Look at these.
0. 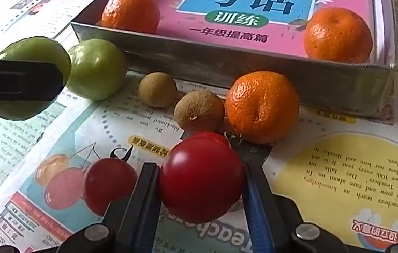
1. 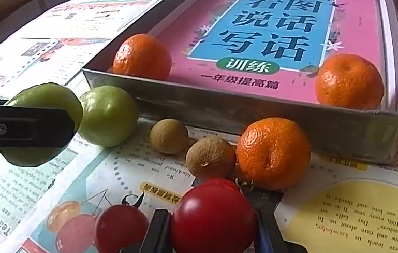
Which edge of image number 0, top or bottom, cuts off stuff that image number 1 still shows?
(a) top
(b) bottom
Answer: (a) top
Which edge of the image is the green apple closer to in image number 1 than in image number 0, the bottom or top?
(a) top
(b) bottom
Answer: (b) bottom
